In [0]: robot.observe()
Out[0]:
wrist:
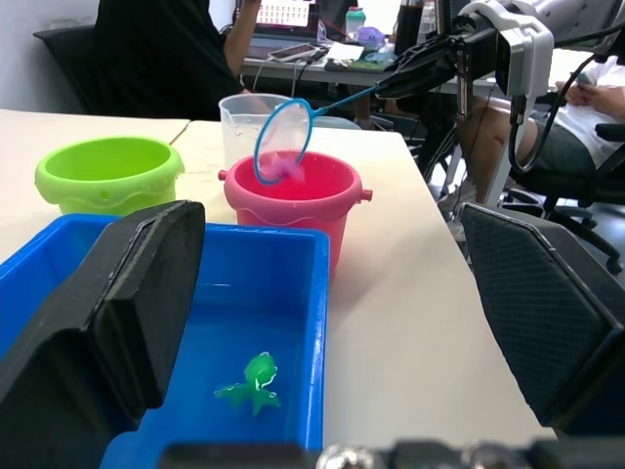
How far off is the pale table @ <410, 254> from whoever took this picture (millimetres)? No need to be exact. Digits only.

373

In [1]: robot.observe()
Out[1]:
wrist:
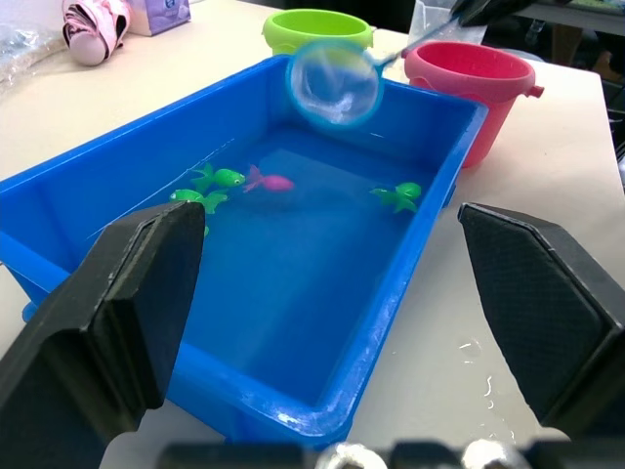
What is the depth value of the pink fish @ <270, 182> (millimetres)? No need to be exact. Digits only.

300

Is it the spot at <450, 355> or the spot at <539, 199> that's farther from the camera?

spot at <539, 199>

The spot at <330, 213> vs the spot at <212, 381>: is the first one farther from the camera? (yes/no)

yes

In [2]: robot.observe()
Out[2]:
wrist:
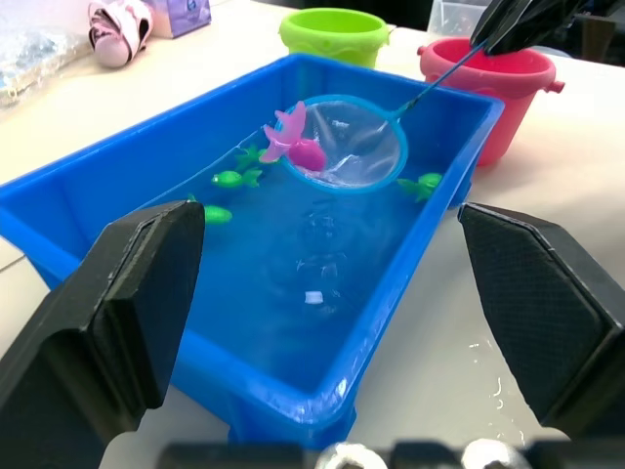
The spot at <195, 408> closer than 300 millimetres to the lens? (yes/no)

yes

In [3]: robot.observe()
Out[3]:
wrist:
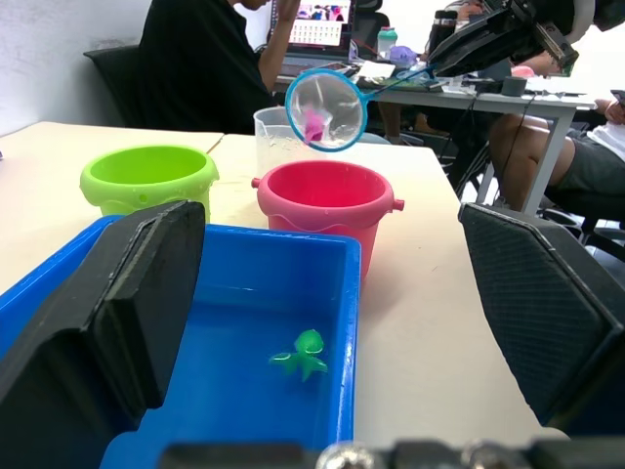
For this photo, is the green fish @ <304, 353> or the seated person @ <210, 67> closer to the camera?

green fish

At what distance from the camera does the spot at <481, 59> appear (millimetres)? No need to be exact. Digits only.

288

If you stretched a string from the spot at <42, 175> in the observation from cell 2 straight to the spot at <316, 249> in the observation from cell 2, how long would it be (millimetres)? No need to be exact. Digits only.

152

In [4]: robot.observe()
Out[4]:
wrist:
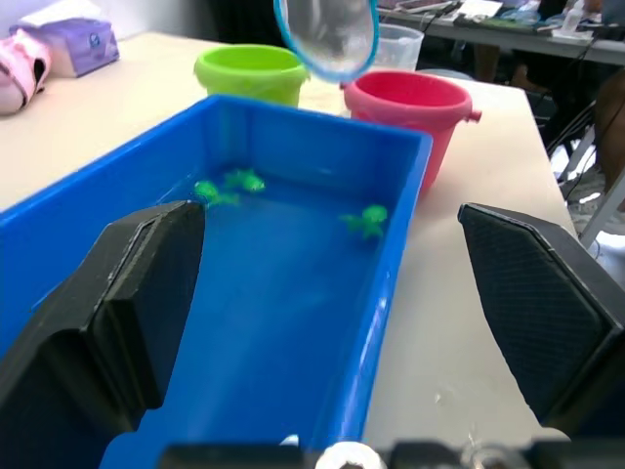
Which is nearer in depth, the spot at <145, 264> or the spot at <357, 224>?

spot at <145, 264>

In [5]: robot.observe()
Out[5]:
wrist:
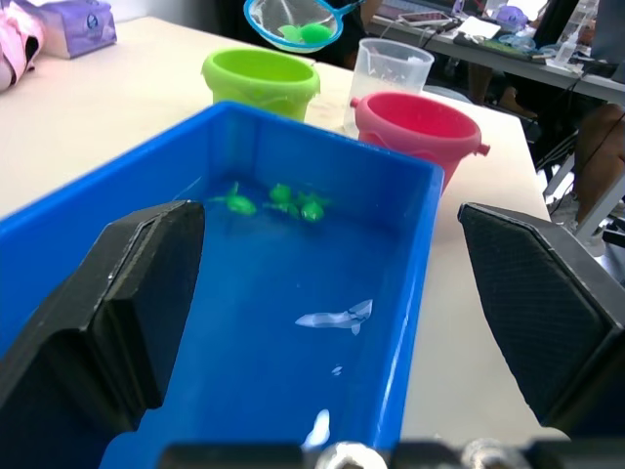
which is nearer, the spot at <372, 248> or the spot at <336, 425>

spot at <336, 425>

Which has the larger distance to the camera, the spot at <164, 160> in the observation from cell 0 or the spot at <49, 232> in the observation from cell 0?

spot at <164, 160> in the observation from cell 0

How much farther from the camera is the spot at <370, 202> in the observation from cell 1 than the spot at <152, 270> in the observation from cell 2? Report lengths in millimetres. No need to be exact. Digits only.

225

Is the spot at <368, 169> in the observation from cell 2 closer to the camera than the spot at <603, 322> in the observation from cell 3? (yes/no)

no

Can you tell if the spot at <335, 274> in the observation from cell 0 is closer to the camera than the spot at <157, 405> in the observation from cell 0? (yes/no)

no

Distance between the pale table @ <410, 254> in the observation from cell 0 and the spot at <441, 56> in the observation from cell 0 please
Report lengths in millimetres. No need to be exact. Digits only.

177

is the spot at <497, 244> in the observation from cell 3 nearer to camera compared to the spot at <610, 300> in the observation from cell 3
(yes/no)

no

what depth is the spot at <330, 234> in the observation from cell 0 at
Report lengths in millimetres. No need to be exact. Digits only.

297

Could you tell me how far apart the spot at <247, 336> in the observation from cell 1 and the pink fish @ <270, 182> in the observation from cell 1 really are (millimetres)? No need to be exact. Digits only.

138

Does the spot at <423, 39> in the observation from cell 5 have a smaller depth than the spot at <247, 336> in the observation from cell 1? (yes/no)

no

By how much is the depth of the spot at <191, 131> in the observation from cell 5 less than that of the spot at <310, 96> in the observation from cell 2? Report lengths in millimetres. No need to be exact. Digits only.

82

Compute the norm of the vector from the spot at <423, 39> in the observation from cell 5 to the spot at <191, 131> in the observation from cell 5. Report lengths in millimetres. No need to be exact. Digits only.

1109

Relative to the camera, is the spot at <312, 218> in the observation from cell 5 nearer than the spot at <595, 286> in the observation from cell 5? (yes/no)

no

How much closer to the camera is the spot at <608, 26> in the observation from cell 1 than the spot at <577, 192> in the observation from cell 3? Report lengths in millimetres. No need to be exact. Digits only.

271

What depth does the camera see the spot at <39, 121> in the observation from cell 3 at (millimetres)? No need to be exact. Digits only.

762

